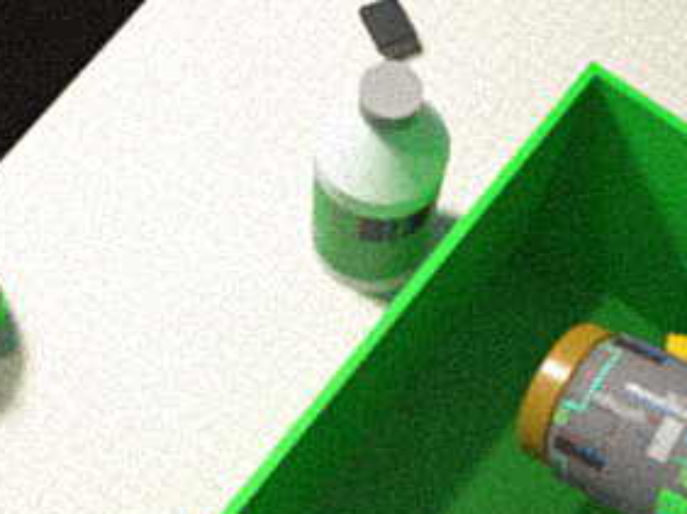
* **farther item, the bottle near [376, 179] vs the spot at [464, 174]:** spot at [464, 174]
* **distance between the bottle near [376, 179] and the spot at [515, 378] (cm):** 15.6
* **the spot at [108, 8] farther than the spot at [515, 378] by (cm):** 32.7
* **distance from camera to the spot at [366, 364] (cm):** 49.2
